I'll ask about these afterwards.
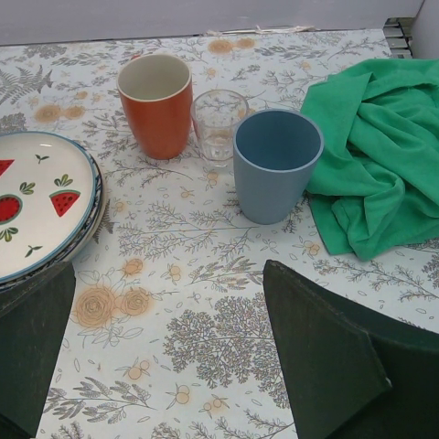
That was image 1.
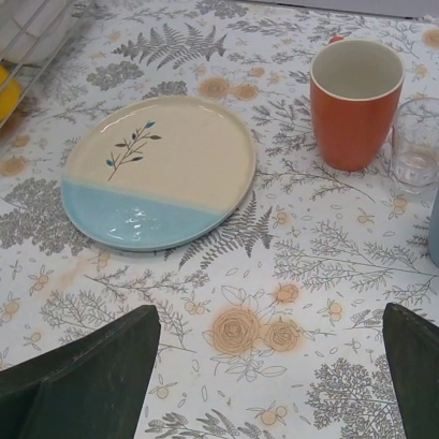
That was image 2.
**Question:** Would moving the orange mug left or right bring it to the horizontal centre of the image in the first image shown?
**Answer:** Right

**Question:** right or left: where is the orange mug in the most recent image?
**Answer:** Right

